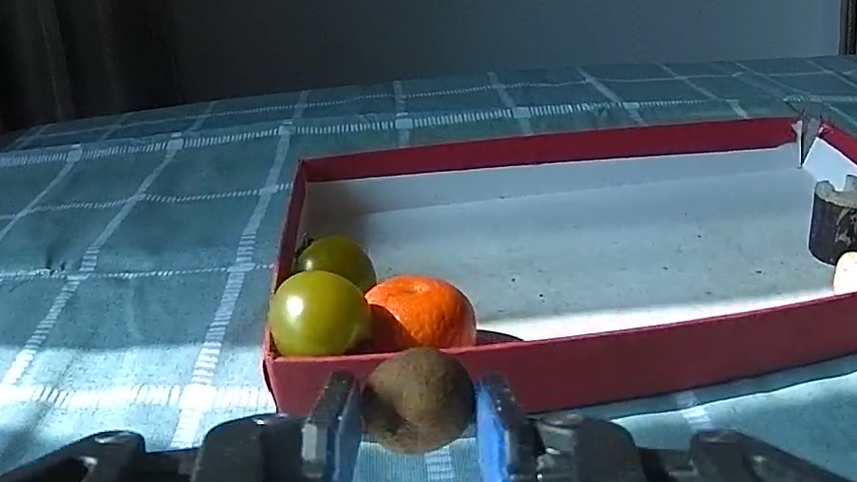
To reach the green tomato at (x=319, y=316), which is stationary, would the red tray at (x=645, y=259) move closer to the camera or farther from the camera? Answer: Closer
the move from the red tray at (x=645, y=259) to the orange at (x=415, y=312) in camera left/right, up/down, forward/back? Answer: Left by 10.7 centimetres / down by 1.2 centimetres / back by 8.4 centimetres
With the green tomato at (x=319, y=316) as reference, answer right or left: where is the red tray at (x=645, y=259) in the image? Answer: Right
